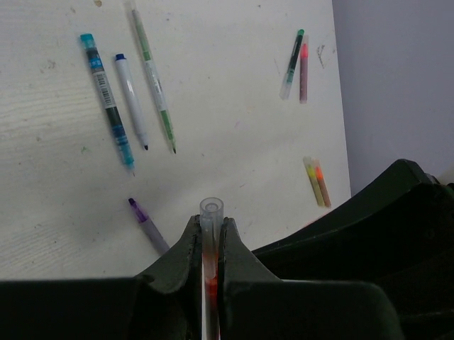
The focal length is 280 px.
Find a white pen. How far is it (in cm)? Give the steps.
Pixel: (125, 76)
Edge pixels: (118, 54), (147, 149)
Apparent size = sqrt((147 - 118)^2 + (149 - 54)^2) = 99 px
True size ≈ 8.7 cm
Depth = focal length * true size / apparent size = 280 * 8.7 / 99 = 24.6 cm
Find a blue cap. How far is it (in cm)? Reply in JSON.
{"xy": [87, 39], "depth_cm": 21.9}
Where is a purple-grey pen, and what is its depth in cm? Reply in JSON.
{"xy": [147, 224], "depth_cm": 26.4}
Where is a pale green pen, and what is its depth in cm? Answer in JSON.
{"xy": [150, 67], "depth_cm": 26.2}
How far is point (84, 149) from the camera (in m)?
0.226
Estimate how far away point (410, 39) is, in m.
0.553
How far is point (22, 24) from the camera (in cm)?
19.3
